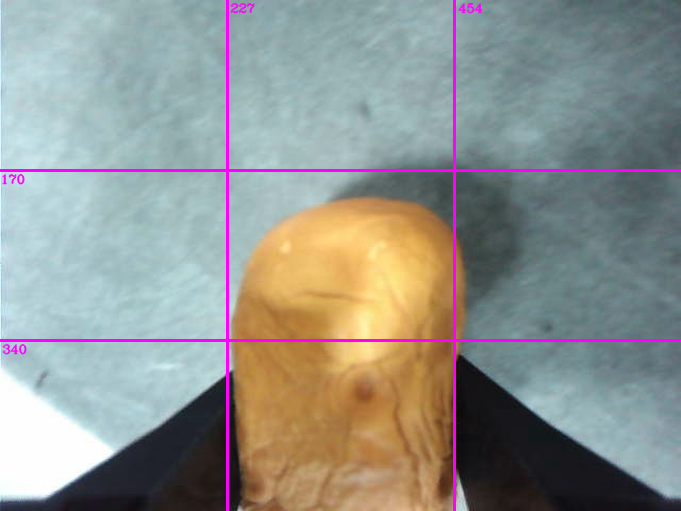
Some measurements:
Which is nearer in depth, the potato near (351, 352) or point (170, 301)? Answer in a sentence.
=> The potato near (351, 352) is closest.
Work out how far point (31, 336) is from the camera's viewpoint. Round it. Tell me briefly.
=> 6 inches or so.
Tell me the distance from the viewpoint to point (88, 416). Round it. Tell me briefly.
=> Approximately 6 inches.
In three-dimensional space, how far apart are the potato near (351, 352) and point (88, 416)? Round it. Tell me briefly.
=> Looks like 5 inches.
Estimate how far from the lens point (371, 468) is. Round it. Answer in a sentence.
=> It's about 3 inches away.
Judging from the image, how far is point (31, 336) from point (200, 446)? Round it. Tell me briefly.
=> Somewhere around 5 inches.
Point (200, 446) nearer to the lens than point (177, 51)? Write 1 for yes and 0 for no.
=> 1
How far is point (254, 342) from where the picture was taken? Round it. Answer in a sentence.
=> The depth is 3 inches.
